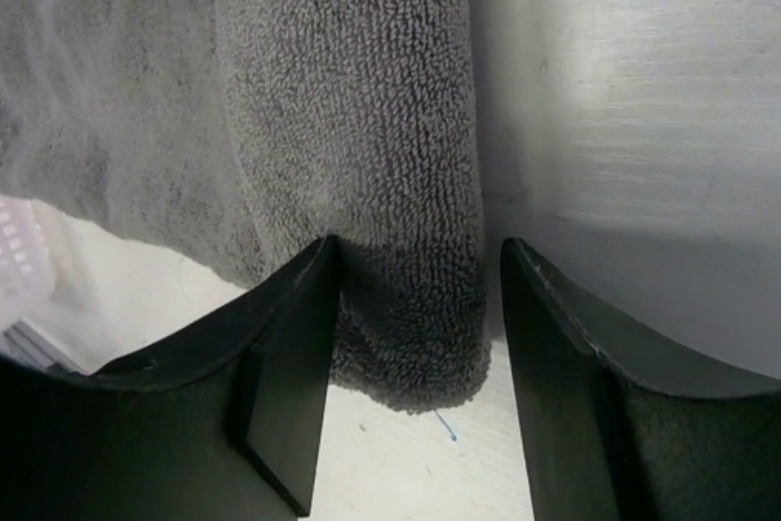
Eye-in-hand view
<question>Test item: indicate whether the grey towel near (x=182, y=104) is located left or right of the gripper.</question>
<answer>left</answer>
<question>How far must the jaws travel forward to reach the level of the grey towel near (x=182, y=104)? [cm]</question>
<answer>about 7.5cm</answer>
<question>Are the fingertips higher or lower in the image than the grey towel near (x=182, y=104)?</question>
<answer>lower</answer>
